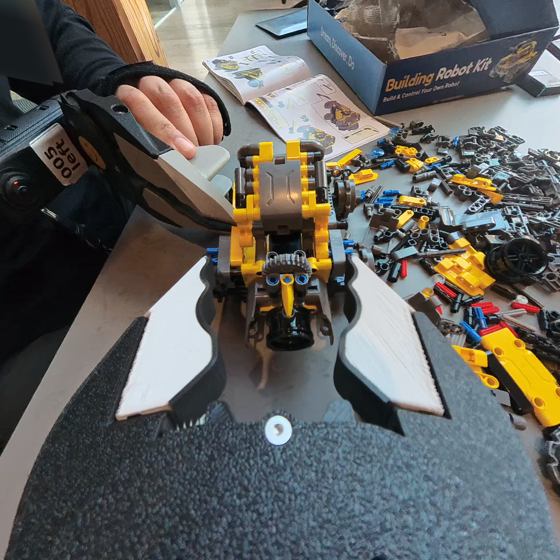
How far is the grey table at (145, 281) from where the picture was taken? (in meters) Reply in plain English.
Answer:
The depth is 0.21 m.
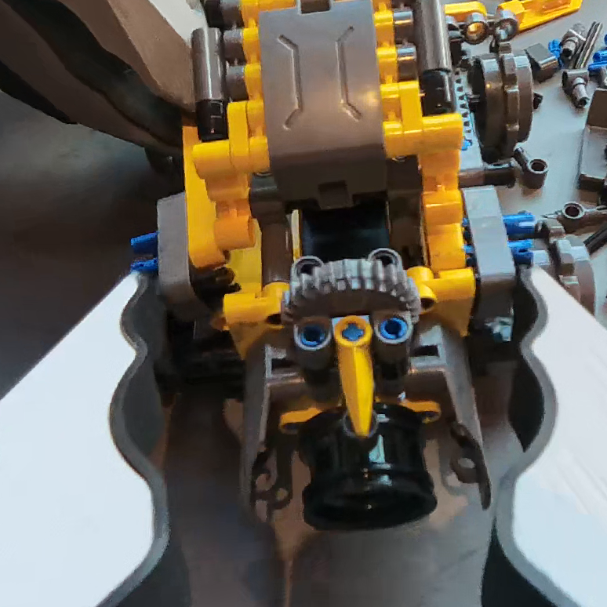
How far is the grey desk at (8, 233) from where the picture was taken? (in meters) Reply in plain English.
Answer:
The depth is 0.24 m.
